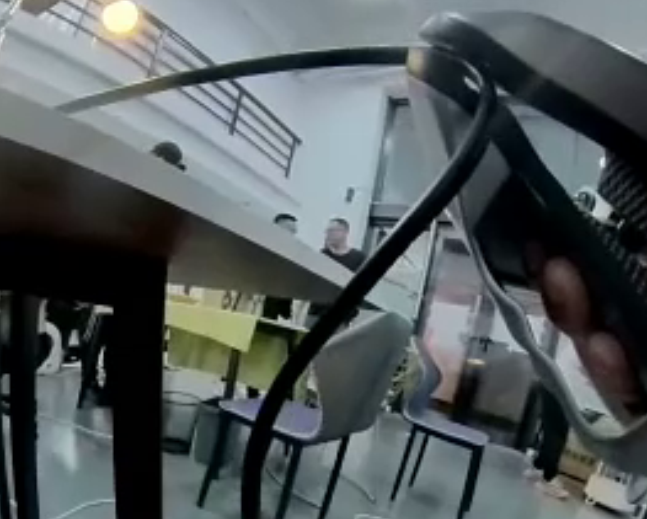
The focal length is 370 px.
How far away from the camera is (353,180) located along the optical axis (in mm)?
5337

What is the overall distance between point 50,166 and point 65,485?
1.360 meters

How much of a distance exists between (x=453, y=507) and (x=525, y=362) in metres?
2.908

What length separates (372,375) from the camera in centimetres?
106.1

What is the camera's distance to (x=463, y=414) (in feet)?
13.473

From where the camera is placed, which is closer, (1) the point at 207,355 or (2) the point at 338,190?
(1) the point at 207,355

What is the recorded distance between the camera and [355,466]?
1.925m

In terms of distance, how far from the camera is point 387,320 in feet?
3.347

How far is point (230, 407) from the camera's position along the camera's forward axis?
3.556 feet

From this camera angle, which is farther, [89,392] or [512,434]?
[512,434]

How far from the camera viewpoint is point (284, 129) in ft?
18.380

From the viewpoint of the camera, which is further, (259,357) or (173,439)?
(259,357)

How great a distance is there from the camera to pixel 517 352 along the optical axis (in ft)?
13.453

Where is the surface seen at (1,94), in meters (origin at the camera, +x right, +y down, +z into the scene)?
(-0.094, -0.060, 0.094)

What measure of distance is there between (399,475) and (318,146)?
488.5cm

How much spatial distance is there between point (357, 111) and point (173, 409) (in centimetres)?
505.3

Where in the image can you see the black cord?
(348, 296)

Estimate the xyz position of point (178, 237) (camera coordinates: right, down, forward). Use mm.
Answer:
(-81, -16, 208)
